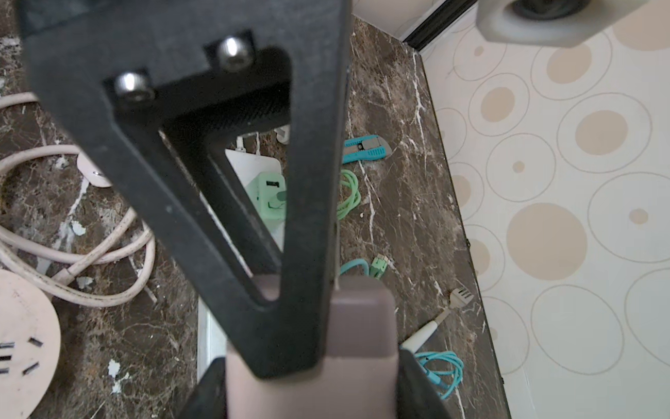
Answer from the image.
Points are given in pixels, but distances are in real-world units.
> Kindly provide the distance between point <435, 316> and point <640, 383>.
23.3 cm.
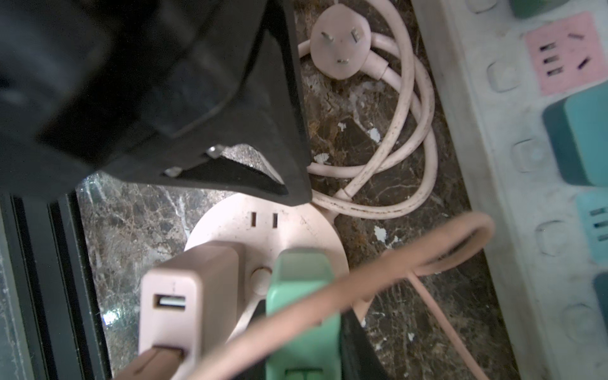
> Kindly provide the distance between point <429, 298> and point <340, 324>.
9.8 cm.
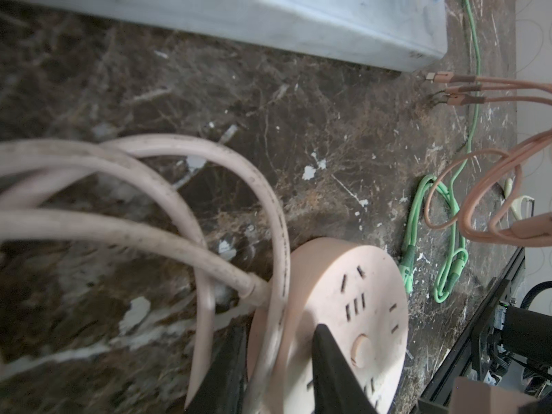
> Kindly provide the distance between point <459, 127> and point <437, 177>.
9.2 cm.
